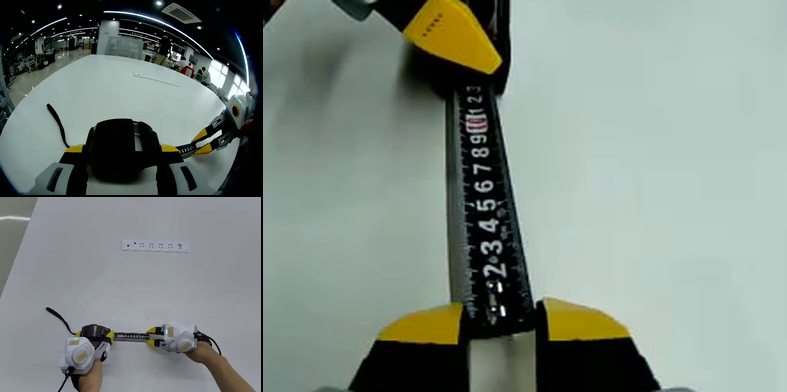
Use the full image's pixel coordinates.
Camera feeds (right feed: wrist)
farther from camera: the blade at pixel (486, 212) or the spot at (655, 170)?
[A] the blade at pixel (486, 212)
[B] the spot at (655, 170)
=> B
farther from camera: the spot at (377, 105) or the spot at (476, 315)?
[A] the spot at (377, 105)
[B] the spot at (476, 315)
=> A
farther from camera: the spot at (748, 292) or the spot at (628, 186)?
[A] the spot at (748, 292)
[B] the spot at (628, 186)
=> B
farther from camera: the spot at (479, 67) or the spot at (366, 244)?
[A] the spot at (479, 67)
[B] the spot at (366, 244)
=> A
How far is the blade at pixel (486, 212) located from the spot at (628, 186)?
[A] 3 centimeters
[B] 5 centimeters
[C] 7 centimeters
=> C
